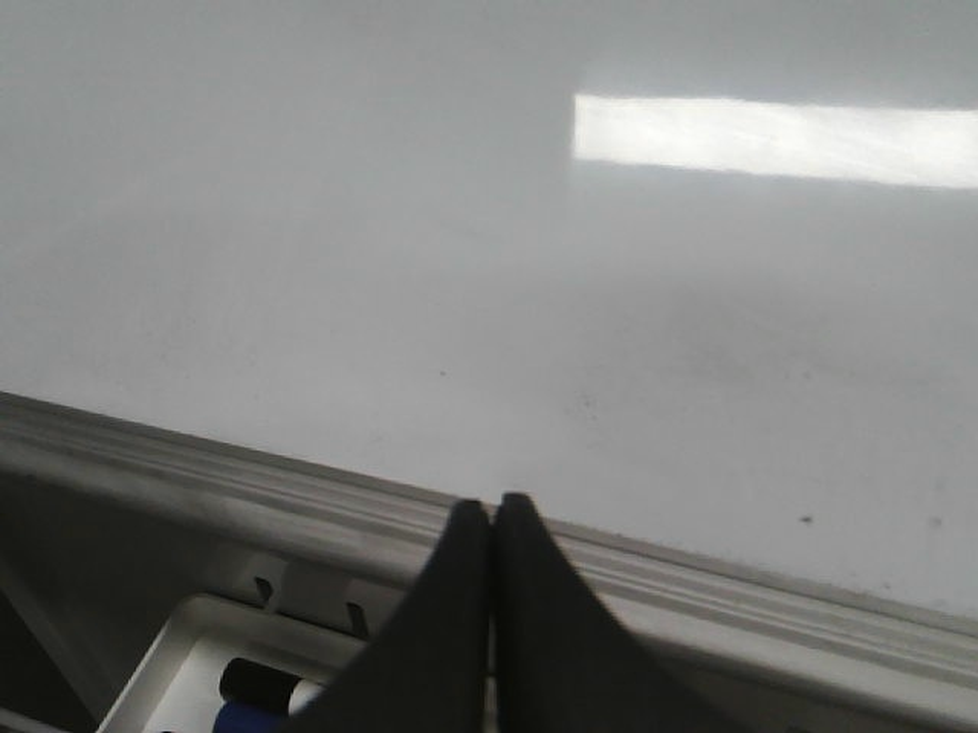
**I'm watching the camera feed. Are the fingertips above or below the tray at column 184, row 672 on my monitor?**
Above.

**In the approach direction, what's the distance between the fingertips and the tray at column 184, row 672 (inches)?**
5.4 in.

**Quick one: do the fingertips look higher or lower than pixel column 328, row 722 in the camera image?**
Higher.

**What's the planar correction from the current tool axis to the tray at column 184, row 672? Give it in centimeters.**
Left: 12.2 cm; down: 15.3 cm.

